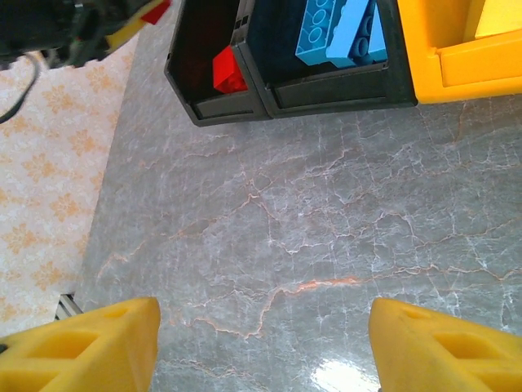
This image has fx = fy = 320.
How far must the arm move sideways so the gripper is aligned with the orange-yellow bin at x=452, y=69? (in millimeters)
right by 95

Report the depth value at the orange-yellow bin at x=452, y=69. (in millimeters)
160

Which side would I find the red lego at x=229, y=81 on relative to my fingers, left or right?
left

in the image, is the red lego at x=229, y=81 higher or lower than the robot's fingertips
higher

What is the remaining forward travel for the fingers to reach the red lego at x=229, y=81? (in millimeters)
278

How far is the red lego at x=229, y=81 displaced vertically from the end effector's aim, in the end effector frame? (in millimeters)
up by 33

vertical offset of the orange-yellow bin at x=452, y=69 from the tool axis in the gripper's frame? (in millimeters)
up by 59

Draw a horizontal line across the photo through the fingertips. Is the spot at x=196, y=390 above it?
no

